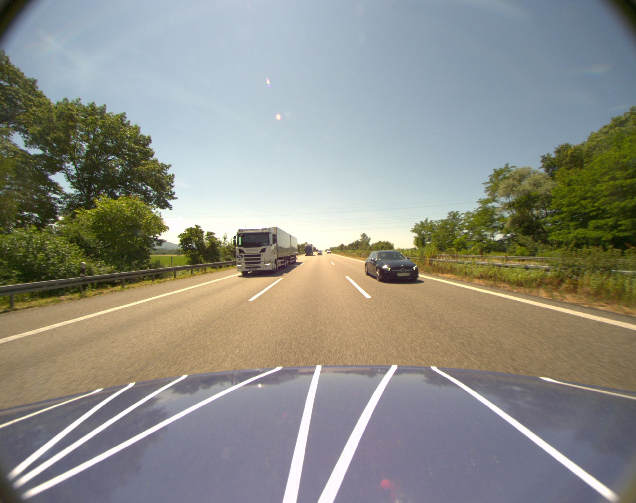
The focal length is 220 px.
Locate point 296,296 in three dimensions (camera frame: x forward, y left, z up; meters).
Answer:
(8.29, 0.86, -1.58)

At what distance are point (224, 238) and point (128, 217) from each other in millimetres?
16489

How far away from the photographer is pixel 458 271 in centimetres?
1167

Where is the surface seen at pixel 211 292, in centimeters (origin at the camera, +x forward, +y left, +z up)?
(959, 465, -167)

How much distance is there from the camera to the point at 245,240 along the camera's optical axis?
648 inches

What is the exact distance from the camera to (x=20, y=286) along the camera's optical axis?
8531 mm

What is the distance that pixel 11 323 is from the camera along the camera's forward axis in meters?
6.04

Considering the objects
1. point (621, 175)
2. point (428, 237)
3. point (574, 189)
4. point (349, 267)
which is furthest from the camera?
point (428, 237)

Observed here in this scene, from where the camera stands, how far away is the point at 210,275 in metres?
17.3

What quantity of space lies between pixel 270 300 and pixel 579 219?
1612 inches

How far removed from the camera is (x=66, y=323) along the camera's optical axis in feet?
19.0

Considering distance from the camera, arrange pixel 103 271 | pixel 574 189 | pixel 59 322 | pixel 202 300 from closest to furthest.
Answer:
pixel 59 322
pixel 202 300
pixel 103 271
pixel 574 189

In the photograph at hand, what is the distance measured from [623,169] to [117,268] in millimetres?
44816

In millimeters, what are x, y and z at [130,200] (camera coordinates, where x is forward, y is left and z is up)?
(15800, 13318, 3754)

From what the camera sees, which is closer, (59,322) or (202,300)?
(59,322)

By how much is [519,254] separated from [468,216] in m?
15.6

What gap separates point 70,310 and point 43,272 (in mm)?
4662

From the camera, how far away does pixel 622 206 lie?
853 inches

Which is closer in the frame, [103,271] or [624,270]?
[624,270]

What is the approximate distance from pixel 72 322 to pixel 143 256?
11.6 metres

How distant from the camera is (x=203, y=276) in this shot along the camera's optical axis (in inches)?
672

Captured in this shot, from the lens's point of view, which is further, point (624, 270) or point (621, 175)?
point (621, 175)

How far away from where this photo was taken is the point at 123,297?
9295 millimetres
